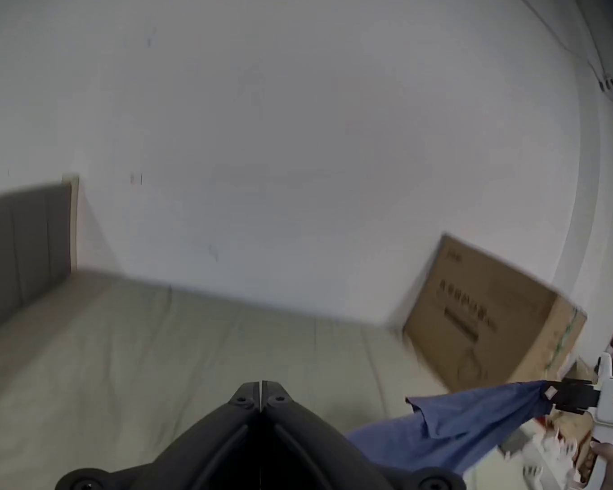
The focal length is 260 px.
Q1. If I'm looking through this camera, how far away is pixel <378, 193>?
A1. 0.971 m

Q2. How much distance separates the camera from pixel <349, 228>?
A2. 0.982 m

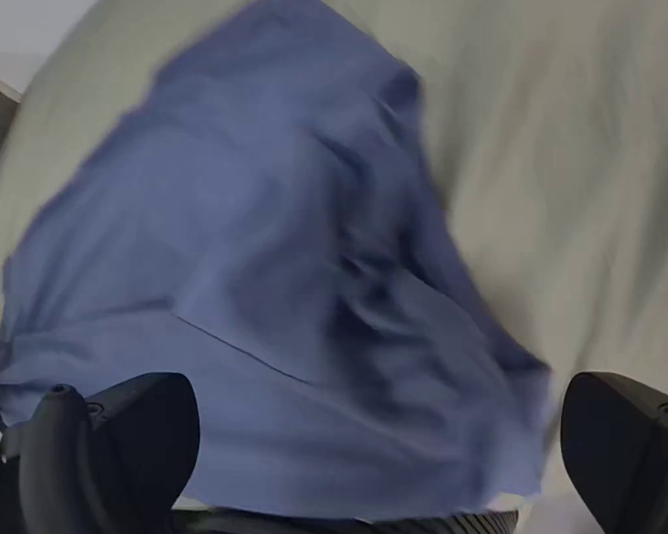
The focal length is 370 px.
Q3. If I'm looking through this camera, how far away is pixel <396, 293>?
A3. 0.206 m

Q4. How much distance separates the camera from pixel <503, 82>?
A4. 0.201 m

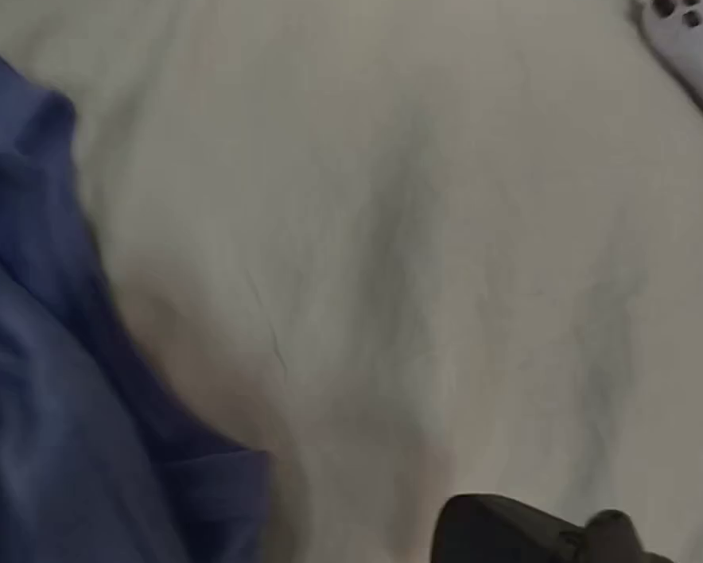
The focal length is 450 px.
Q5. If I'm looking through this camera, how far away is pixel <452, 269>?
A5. 0.148 m

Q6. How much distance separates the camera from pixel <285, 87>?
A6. 0.179 m

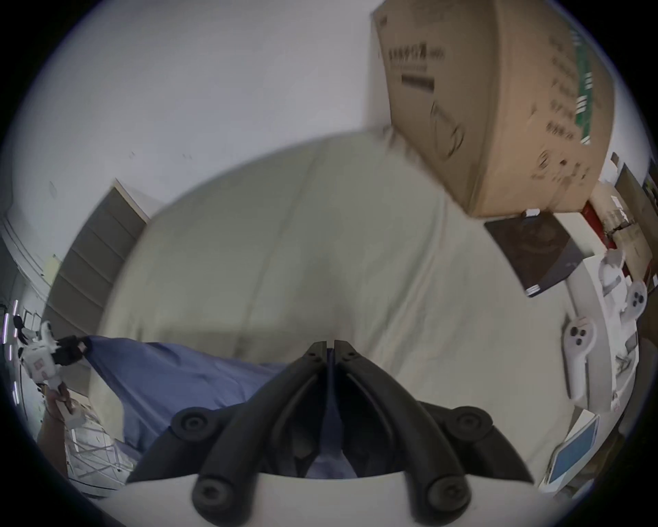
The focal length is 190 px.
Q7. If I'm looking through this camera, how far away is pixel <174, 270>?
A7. 0.443 m

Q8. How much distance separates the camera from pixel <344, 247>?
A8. 0.331 m

